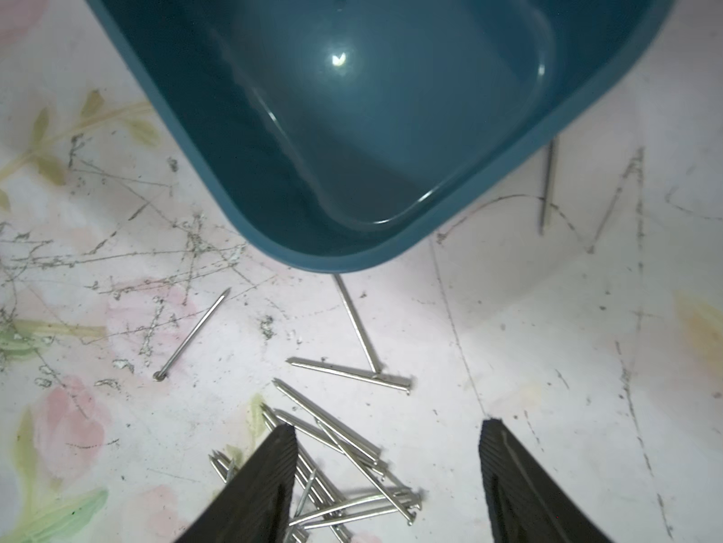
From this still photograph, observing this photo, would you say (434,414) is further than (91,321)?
No

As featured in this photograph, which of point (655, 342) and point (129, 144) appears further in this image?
point (129, 144)

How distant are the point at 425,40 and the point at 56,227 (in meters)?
0.264

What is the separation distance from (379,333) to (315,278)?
4.7 centimetres

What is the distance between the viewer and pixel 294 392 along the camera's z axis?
0.186 meters

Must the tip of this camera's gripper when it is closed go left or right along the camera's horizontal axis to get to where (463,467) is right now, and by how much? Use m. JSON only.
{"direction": "right", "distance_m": 0.047}

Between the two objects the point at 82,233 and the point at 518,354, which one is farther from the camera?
the point at 82,233

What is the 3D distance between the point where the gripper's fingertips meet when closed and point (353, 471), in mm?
103

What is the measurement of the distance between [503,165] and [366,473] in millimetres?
168

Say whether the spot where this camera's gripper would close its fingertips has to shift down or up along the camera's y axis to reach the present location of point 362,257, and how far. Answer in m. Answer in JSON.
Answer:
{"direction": "up", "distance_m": 0.053}

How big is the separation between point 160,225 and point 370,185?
13.9 centimetres

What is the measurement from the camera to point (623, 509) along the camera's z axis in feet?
0.467

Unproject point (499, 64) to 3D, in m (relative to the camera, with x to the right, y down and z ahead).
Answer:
(0.067, -0.093, 0.139)

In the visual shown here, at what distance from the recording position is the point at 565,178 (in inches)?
5.46

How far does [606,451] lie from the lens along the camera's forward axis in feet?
0.468

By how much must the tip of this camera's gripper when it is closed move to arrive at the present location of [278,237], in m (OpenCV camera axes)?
(-0.038, -0.060, 0.018)

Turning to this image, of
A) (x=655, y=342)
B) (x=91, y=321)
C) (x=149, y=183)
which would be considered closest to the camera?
(x=655, y=342)

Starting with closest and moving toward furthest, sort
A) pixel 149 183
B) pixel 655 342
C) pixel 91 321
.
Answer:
pixel 655 342
pixel 149 183
pixel 91 321

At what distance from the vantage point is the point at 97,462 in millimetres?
231

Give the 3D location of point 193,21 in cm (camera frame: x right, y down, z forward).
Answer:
(-9.4, -13.1, 17.6)

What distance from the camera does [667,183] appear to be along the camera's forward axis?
0.128 metres

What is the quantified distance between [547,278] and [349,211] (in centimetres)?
10.6

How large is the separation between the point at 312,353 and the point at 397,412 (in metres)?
0.058

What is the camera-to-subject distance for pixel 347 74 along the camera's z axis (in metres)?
0.160

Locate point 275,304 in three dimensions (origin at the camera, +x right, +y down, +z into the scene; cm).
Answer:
(-5.0, 1.8, 18.5)

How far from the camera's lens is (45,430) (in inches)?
9.49

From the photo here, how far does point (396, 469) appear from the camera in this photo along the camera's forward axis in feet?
0.565
